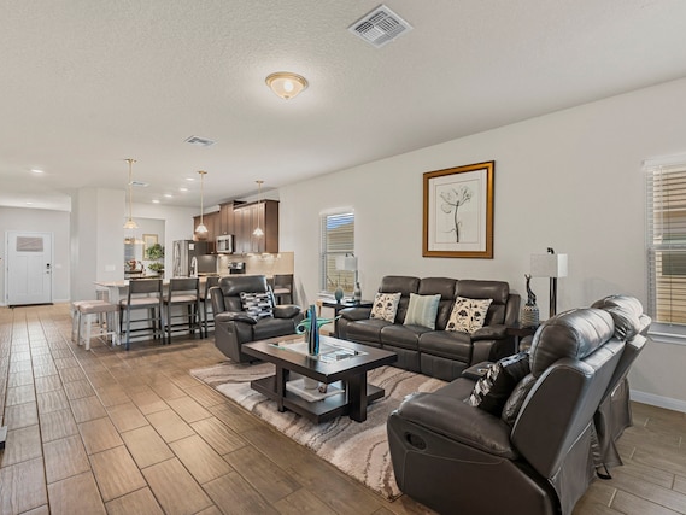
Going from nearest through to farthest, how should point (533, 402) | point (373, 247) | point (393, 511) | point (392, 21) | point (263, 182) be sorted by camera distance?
point (533, 402) < point (393, 511) < point (392, 21) < point (373, 247) < point (263, 182)

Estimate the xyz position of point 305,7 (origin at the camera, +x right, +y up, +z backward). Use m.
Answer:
(-0.22, 1.52, -2.26)

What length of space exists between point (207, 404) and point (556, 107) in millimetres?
4496

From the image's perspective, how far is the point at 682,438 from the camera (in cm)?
267

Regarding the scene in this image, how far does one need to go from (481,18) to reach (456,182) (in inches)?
102

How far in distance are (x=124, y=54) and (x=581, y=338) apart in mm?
3466

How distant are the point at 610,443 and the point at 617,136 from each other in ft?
9.05

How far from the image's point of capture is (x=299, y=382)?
357 centimetres

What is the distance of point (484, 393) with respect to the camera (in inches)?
74.5

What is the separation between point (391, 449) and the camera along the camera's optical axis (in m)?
2.12

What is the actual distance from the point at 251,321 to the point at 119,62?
116 inches

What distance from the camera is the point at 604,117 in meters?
3.52

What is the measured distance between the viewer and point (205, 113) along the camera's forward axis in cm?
395

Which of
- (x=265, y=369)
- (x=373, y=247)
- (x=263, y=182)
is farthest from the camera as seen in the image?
(x=263, y=182)

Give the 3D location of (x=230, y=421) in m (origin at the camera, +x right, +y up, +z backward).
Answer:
(-0.92, -1.36, -3.10)

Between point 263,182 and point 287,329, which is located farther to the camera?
point 263,182

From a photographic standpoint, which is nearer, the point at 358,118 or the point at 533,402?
the point at 533,402

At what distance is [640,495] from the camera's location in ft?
6.78

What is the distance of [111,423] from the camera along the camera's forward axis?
10.1 feet

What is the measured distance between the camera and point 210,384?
13.0 ft

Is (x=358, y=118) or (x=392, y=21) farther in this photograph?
(x=358, y=118)

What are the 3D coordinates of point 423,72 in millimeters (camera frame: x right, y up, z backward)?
(671, 1525, -3041)

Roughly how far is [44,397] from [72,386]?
0.96ft
